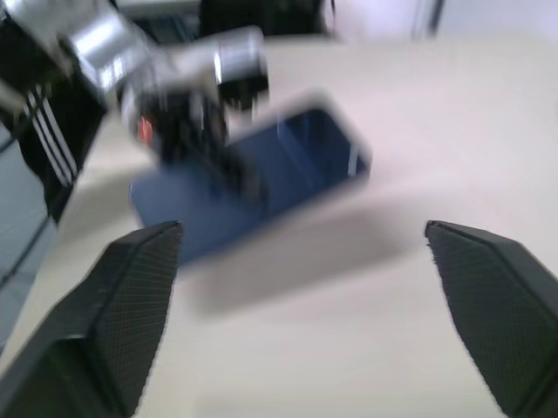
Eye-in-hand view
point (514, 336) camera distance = 64 mm
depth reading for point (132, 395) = 68 mm
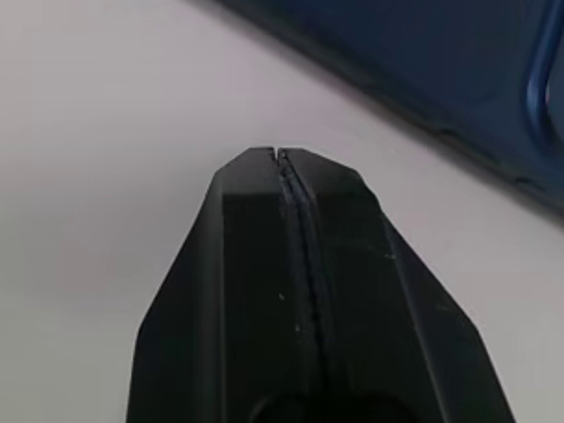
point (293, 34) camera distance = 111 mm
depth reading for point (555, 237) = 138 mm
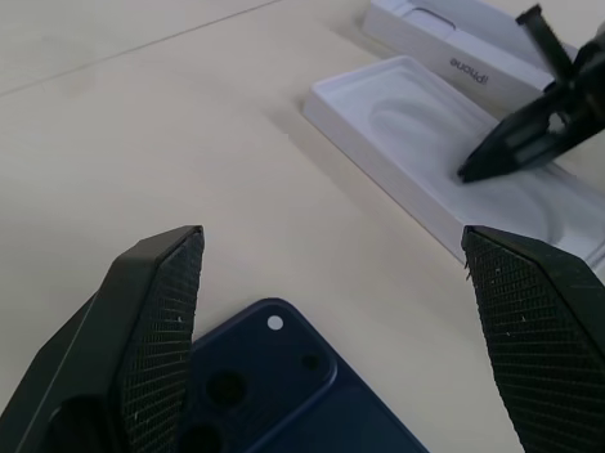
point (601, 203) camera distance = 301 mm
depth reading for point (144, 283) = 74 mm
